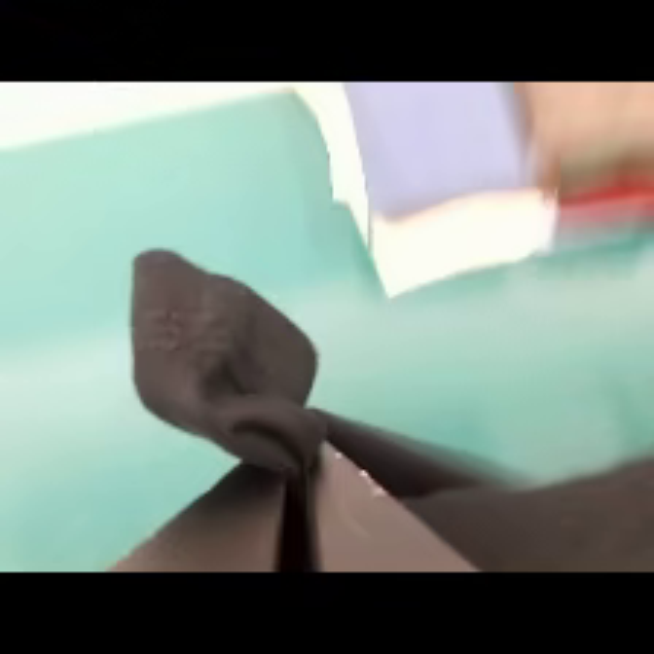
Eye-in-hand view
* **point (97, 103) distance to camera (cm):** 92.6
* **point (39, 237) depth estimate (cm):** 81.8
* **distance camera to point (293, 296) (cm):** 75.6
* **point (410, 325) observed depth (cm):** 73.4
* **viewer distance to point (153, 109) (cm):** 93.6
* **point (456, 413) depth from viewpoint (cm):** 67.8
